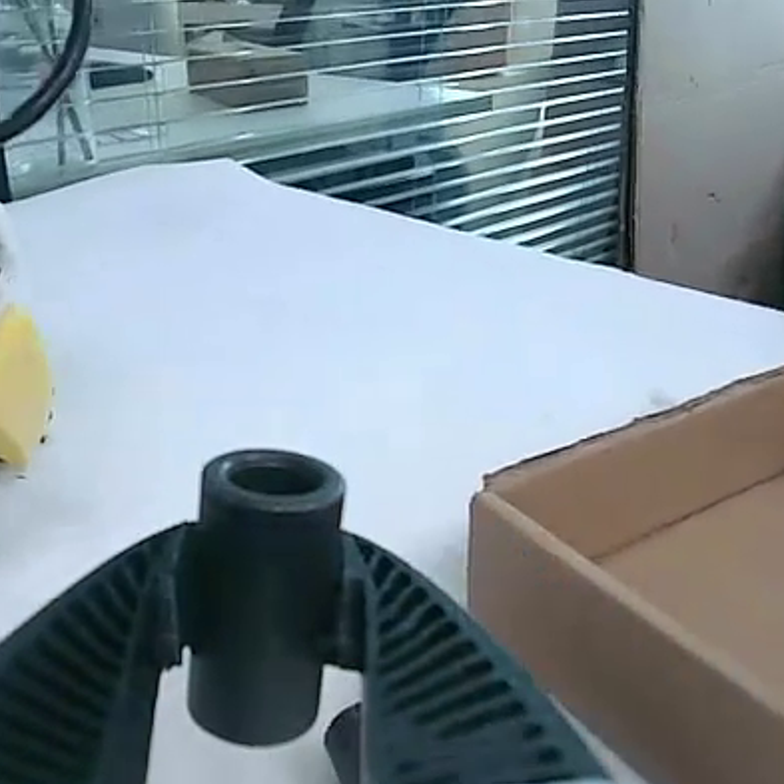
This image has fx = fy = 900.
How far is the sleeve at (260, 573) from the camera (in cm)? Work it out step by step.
True span ≈ 4.1 cm
Opposite edges: (242, 745), (274, 451)
Span in the image = √((274 − 242)² + (745 − 451)²) = 296 px
Distance = focal length × true span / span in the image = 900 × 4.1 / 296 = 12.5 cm
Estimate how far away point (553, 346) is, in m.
0.372
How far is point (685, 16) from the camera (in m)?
1.130
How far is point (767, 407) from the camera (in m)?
0.288
